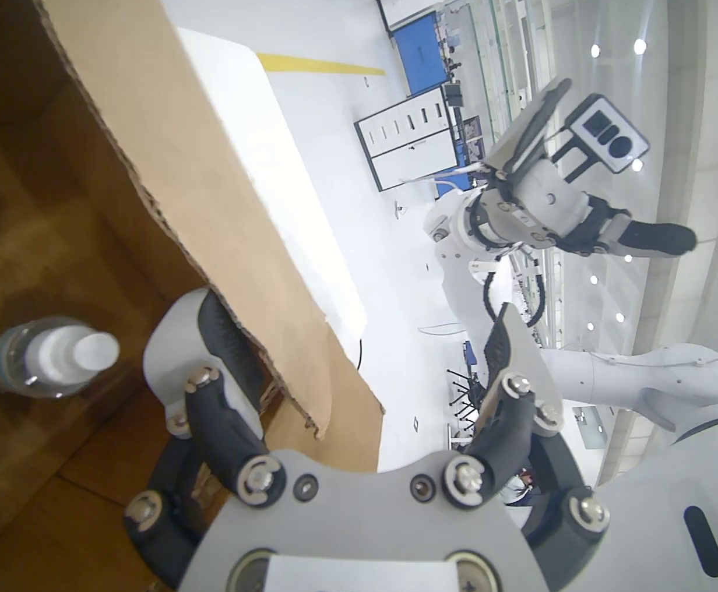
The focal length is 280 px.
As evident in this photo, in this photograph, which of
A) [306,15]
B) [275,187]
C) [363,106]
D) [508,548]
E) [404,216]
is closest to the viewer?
[508,548]

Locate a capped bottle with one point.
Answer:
(49,358)

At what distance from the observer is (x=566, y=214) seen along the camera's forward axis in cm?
20.1

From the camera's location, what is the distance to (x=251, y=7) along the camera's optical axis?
147.2cm

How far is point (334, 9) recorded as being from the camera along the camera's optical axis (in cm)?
254.3

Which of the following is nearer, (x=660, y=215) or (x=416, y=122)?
(x=416, y=122)

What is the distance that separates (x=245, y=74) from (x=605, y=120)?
19.62 inches

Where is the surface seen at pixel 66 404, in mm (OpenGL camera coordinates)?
(-206, -76, -185)

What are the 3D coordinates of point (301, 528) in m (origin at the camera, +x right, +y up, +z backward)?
(-0.012, -0.047, -0.054)

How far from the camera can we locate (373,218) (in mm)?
2646

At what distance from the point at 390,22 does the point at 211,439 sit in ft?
20.024

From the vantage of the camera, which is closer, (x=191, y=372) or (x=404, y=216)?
(x=191, y=372)

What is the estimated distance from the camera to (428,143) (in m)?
2.503

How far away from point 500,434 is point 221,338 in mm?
88

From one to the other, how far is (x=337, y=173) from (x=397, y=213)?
4.295 ft

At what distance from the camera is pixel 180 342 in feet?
0.265

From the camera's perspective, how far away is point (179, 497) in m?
0.068

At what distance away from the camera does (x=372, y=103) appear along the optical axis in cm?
306.3
